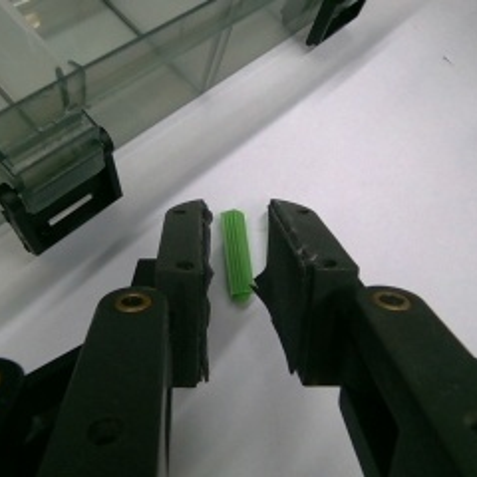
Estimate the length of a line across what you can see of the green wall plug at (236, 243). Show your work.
Real span ~ 2.7 cm
Edges: (232, 209), (243, 302)
Span in pixels = sqrt((243 - 232)**2 + (302 - 209)**2) = 94 px
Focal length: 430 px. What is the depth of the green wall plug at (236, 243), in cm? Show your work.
Depth = focal length * real span / span in pixels = 430 * 2.7 / 94 = 12.4 cm
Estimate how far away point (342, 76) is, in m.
0.158
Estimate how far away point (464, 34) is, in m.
0.183
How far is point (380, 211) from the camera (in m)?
0.140
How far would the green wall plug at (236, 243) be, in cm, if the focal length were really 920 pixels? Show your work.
Depth = focal length * real span / span in pixels = 920 * 2.7 / 94 = 26.4 cm
